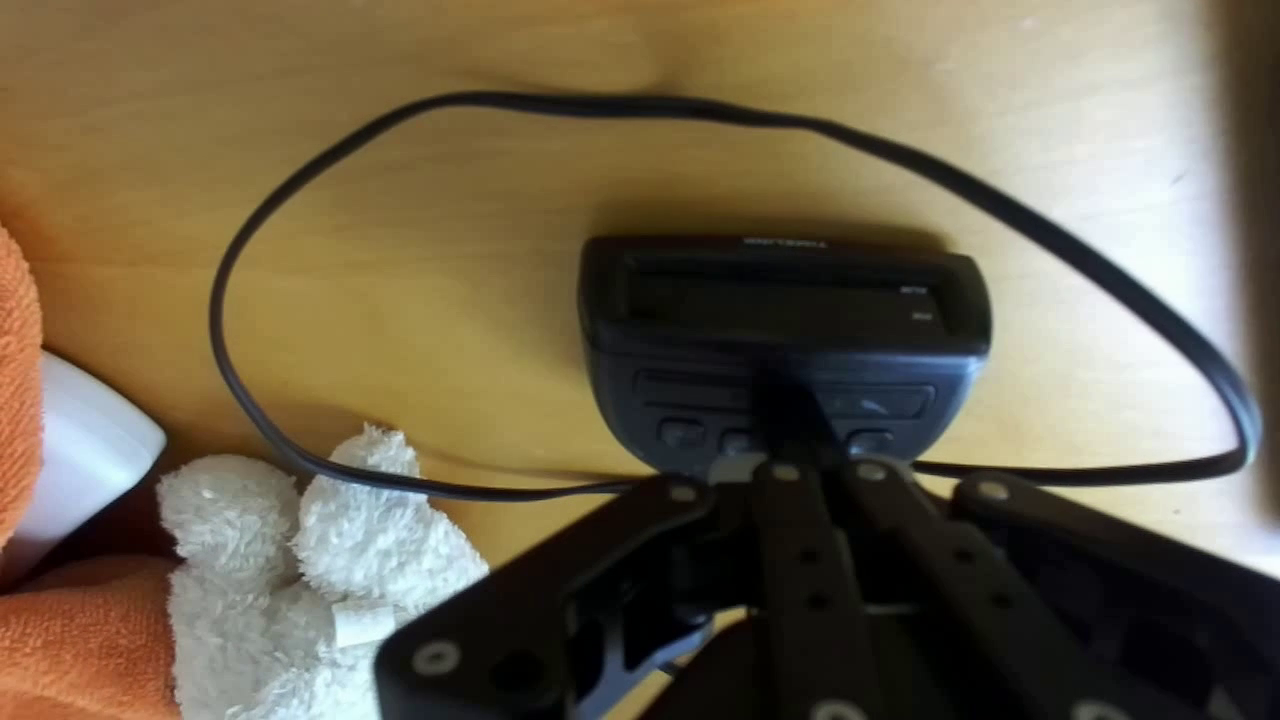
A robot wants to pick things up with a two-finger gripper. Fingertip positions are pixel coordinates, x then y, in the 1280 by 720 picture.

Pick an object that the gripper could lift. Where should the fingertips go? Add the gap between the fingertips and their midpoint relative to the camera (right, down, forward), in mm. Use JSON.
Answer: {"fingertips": [[193, 129], [345, 269]], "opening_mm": 46, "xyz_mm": [-94, -40, 187]}

